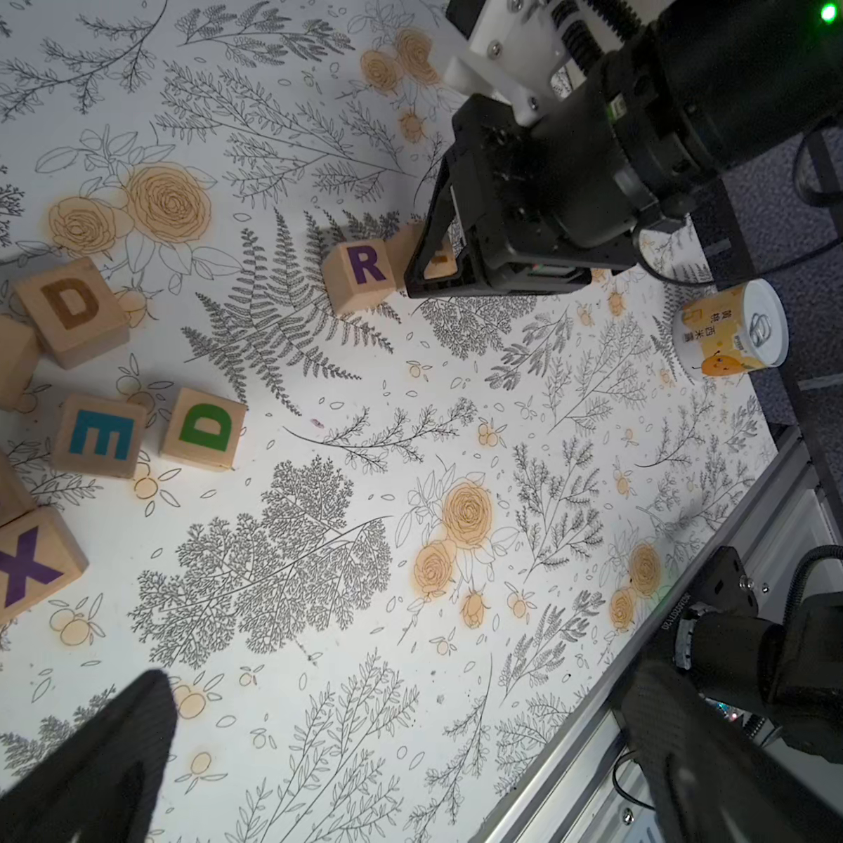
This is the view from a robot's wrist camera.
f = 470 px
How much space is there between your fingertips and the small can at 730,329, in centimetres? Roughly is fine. Roughly 44 centimetres
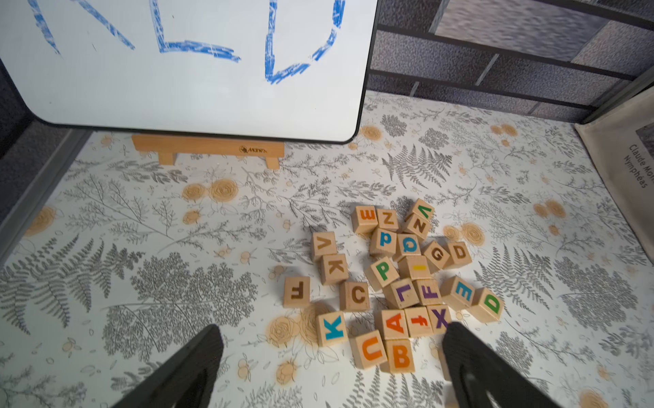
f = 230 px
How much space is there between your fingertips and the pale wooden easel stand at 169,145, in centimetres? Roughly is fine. Roughly 33 centimetres
